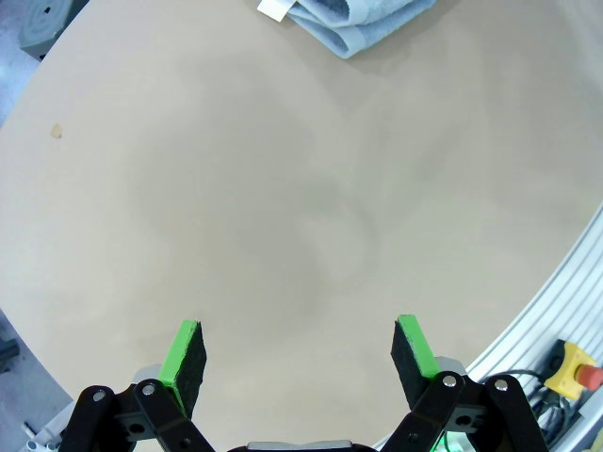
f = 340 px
farther from lens, the surface at (456, 247) or the red stop button at pixel (575, 372): the red stop button at pixel (575, 372)
the surface at (524, 58)-the surface at (184, 395) closer to camera: the surface at (184, 395)
the surface at (131, 29) depth estimate: 28.9 centimeters
3D dist the surface at (524, 58) to the red stop button at pixel (575, 372): 45.8 centimeters
sensor-to-surface at (394, 79) distance: 28.3 centimeters
the surface at (456, 247)–the surface at (301, 330) distance: 16.3 centimeters
distance camera to the surface at (301, 330): 30.9 centimeters
the surface at (271, 172) camera distance: 29.7 centimeters
